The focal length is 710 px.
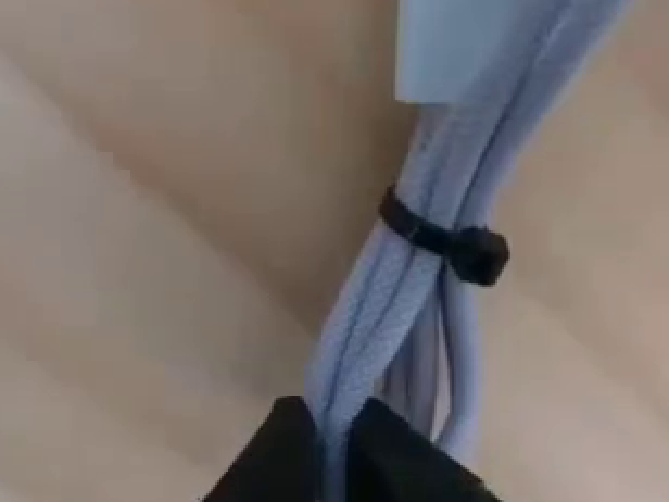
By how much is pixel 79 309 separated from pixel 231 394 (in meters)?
0.029

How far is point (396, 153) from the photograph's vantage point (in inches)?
4.23

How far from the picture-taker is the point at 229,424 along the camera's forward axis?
0.118 meters

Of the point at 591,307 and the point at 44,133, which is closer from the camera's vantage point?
the point at 44,133

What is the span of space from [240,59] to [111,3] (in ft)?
0.061

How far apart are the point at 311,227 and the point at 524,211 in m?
0.033

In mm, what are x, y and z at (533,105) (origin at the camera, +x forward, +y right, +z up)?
(99, 26, 19)

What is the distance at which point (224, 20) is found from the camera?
9.7 cm

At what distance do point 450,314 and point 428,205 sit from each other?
20 millimetres

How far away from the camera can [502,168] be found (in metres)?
0.101

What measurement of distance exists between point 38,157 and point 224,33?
1.25 inches

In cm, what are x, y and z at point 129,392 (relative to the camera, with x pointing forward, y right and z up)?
(11.3, -3.4, -2.3)

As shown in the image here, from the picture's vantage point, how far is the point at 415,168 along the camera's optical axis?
0.100 meters

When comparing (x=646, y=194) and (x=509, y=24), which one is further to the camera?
(x=646, y=194)

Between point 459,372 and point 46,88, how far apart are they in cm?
7.6

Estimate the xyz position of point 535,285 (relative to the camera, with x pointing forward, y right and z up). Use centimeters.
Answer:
(11.9, 3.2, -0.6)

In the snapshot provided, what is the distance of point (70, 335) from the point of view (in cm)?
10.8

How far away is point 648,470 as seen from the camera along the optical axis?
0.136m

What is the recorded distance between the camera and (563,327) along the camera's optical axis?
122mm

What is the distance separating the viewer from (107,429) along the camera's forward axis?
0.375 ft
